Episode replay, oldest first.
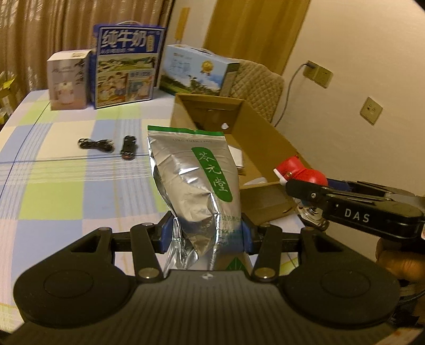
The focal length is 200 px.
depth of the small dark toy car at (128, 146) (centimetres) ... 44.8
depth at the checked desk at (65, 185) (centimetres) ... 33.2
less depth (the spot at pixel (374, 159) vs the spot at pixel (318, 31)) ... spot at pixel (374, 159)
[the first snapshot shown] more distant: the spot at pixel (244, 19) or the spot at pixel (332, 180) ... spot at pixel (244, 19)
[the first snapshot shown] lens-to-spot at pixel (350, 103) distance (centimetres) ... 66.0
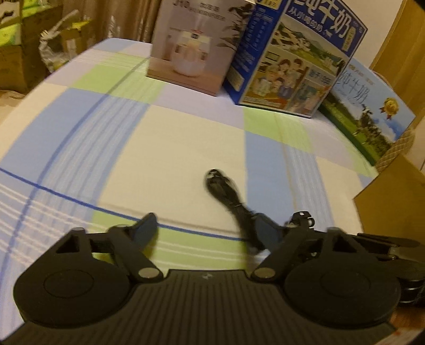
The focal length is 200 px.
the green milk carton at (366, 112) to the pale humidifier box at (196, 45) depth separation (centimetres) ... 11.6
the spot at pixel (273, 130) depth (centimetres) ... 32.6
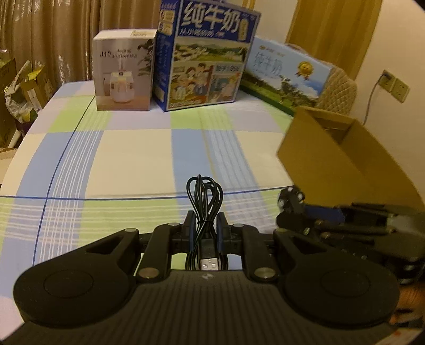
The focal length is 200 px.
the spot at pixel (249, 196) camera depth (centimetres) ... 32.5
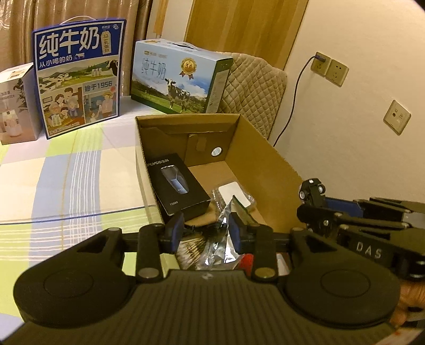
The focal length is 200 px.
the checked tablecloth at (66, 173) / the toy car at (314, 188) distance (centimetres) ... 42.8
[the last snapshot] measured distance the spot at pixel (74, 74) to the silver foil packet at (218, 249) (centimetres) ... 46.3
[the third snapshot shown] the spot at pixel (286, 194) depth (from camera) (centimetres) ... 18.7
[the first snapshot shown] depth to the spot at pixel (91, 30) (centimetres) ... 101.1
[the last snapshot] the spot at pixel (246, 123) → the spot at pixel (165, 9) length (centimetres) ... 78.4
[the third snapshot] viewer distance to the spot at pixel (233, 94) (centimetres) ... 52.8
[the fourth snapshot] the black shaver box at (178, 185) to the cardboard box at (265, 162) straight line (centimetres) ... 16.0
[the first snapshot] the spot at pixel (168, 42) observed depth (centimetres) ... 123.1
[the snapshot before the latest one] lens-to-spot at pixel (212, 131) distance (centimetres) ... 43.4
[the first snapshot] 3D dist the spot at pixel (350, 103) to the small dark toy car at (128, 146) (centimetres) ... 86.2
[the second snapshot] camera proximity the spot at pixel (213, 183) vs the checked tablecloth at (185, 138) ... spot at pixel (213, 183)
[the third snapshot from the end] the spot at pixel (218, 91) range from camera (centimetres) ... 34.9
